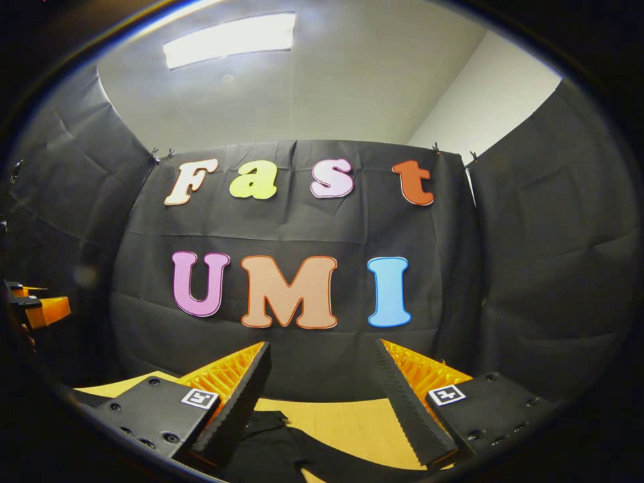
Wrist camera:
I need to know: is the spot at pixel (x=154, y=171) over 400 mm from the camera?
Yes.
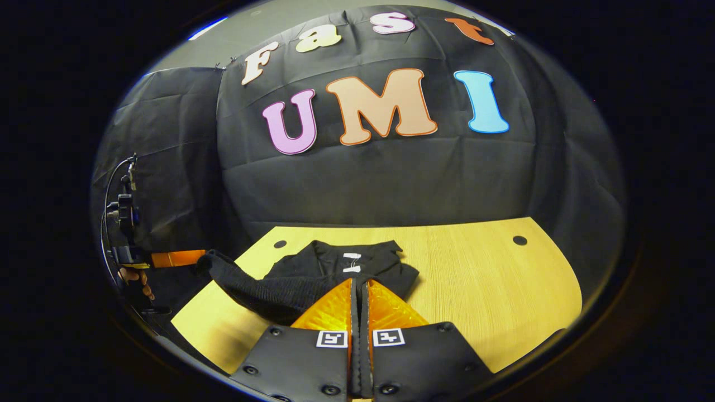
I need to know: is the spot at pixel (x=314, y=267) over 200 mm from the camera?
Yes.
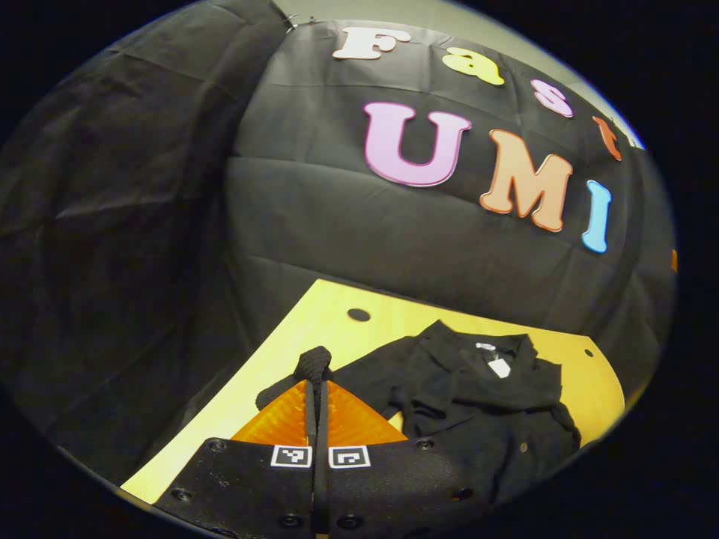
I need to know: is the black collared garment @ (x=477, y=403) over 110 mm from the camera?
Yes.
